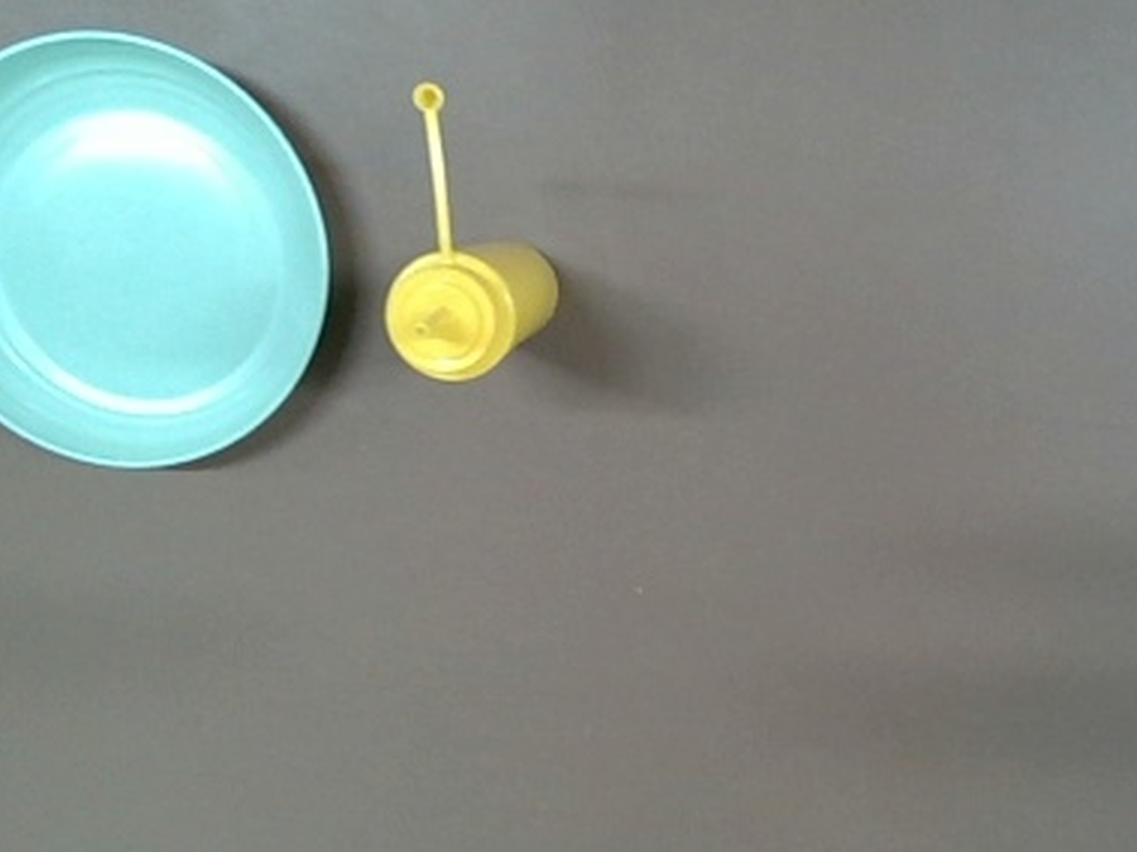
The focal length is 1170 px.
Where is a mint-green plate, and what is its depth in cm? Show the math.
Pixel: (112, 241)
Edge pixels: (114, 34), (114, 463)
Size in the image = 463 − 34 = 429 px
Physical size ≈ 19.7 cm
Distance = focal length × physical size ÷ size in the image = 1170 × 19.7 ÷ 429 = 53.7 cm
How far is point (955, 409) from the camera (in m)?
0.579
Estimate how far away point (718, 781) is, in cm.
62.3
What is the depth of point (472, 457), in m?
0.583
